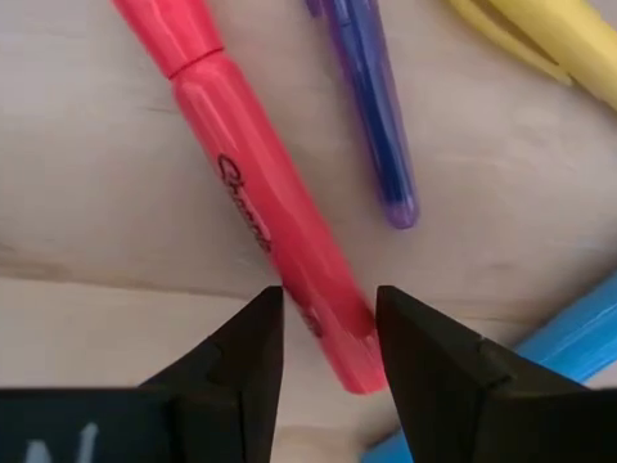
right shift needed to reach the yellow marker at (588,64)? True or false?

True.

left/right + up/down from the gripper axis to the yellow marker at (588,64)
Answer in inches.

2.4 right / 2.4 up

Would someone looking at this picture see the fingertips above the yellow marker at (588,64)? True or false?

False.

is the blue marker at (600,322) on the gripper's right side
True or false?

True.

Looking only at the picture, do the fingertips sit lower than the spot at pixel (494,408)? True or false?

False.

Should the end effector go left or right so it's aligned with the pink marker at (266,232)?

left

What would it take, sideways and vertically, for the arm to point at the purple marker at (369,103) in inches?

0.3 right / 2.0 up

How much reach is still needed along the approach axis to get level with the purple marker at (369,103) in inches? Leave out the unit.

0.3

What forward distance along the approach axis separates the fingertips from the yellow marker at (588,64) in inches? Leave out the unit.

0.4

